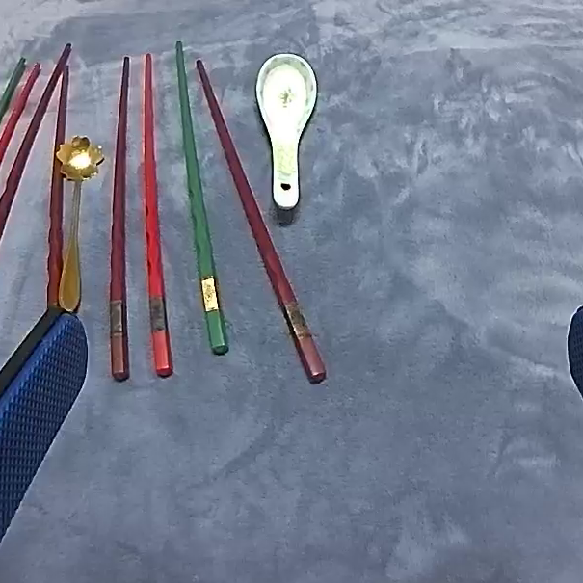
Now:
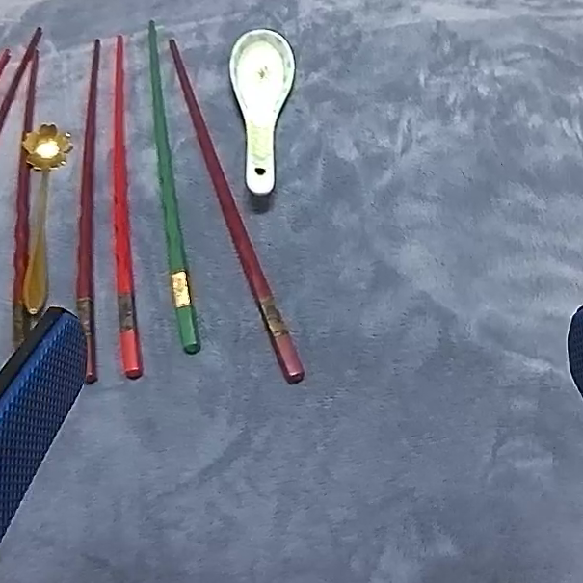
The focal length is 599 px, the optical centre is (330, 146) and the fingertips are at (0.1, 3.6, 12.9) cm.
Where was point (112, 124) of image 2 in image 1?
[142, 139]
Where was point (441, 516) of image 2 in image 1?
[452, 508]
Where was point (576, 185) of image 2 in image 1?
[580, 205]
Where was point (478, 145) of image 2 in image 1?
[489, 167]
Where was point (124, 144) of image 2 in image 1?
[154, 157]
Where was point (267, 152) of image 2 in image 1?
[292, 168]
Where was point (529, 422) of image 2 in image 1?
[533, 423]
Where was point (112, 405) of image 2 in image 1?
[143, 401]
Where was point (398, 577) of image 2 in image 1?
[412, 564]
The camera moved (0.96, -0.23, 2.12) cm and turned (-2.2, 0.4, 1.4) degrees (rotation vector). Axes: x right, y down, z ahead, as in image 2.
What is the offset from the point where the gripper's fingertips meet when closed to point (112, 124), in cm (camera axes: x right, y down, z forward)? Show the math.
Same point in image 1: (142, 139)
Lens distortion: too large to triangulate
Depth ≈ 33.5 cm
Right of the camera ≈ -12.8 cm
Down from the camera ≈ -1.3 cm
From the fingertips = (right, down, depth) - fingertips = (-12.8, -1.3, 33.5) - (0.1, 3.6, 12.9) = (-12.9, -4.9, 20.6) cm
Is that point where the fingertips would close? no
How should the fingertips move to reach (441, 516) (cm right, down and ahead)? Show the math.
Same point in image 1: (452, 508)
Lens distortion: noticeable, but triangulation still works here
Corrected for the turn = (452, 508) rotated by (2.2, -0.4, -1.4) degrees = (453, 474)
Shift in y = 474 - 516 = -42 px
Pixels from centre = 474 - 146 = 328 px
Depth = (focal length × move down - pixels from centre × move ahead) / shift = (599 × (-0.23) - 328 × 2.12) / (-42) = (-137.77 - 695.36) / (-42) = -833.13 / (-42) = 19.8 cm
Right of the camera ≈ 4.3 cm
Down from the camera ≈ 14.4 cm
From the fingertips = (right, down, depth) - fingertips = (4.3, 14.4, 19.8) - (0.1, 3.6, 12.9) = (4.2, 10.8, 6.9) cm
Is that point where the fingertips would close? no
